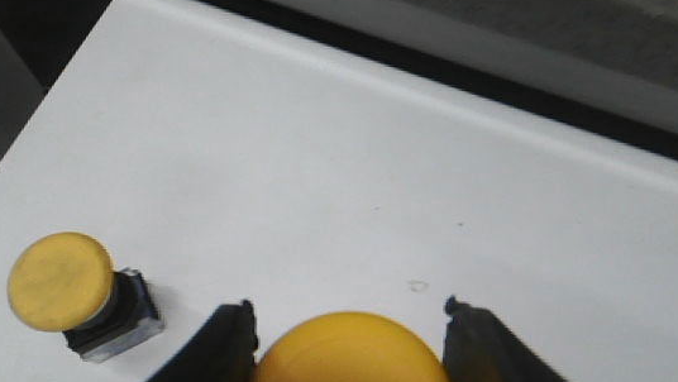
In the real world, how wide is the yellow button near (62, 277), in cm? About 3.7 centimetres
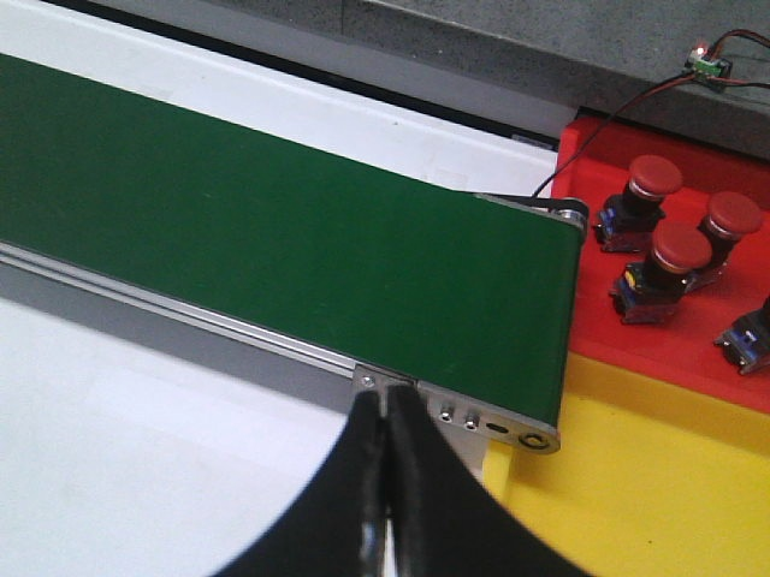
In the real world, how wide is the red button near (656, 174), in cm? About 3.6 centimetres
